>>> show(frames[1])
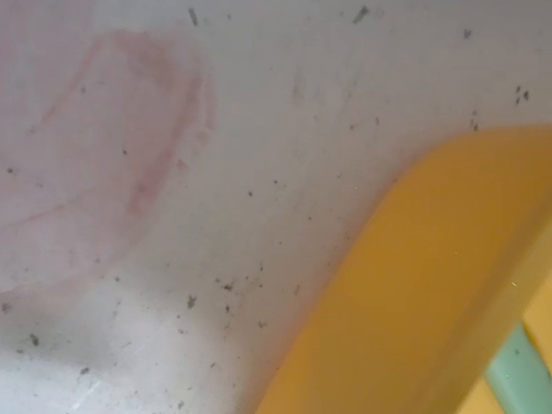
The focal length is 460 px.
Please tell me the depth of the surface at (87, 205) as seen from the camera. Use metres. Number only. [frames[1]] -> 0.107
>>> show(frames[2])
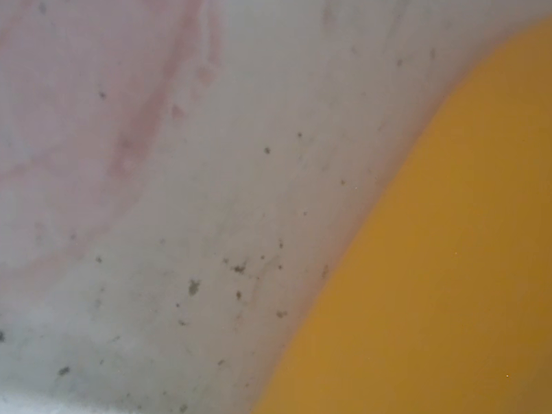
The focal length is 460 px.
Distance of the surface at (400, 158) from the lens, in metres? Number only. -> 0.100
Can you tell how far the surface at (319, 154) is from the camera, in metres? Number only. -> 0.095
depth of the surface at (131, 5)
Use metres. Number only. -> 0.081
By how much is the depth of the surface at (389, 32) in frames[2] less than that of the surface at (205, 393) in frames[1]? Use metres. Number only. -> 0.030
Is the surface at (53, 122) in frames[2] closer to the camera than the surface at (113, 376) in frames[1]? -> yes
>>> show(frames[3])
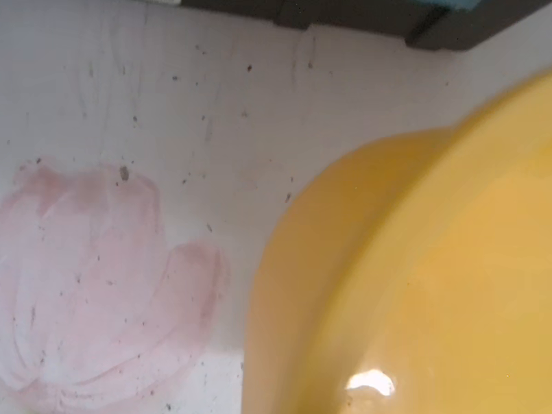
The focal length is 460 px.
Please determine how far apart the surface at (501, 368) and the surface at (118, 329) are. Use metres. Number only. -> 0.156
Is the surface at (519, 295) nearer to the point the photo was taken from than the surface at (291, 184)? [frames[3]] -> yes
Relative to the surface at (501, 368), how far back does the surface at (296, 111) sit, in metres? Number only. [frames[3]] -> 0.098
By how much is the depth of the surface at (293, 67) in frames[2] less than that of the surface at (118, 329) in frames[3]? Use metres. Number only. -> 0.116
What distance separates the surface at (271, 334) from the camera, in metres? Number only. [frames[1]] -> 0.126
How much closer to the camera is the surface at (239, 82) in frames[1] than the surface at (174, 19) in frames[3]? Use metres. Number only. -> 0.114
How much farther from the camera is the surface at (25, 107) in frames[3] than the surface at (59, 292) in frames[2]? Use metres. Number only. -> 0.120
